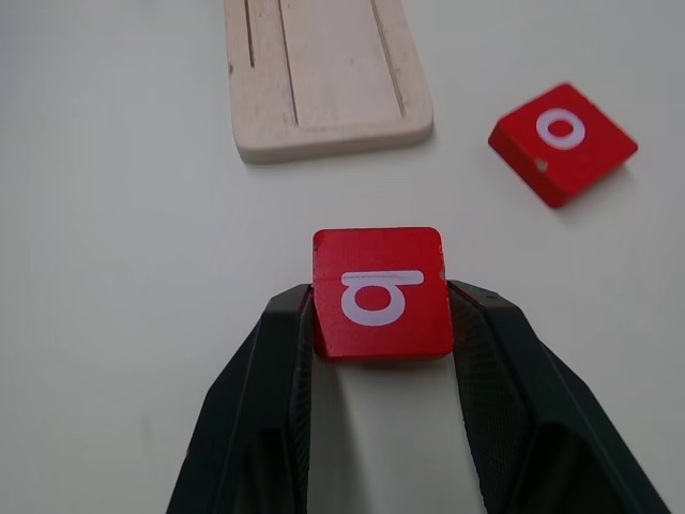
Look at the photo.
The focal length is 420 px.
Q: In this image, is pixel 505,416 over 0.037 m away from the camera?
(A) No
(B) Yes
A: B
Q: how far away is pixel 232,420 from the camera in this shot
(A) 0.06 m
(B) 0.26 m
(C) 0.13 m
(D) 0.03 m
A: A
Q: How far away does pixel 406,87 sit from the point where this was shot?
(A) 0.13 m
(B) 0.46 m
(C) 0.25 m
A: A
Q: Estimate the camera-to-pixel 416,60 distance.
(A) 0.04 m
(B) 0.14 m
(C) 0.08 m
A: B
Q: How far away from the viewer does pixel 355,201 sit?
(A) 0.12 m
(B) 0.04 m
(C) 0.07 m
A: A
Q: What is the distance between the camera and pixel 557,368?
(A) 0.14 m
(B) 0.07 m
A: B
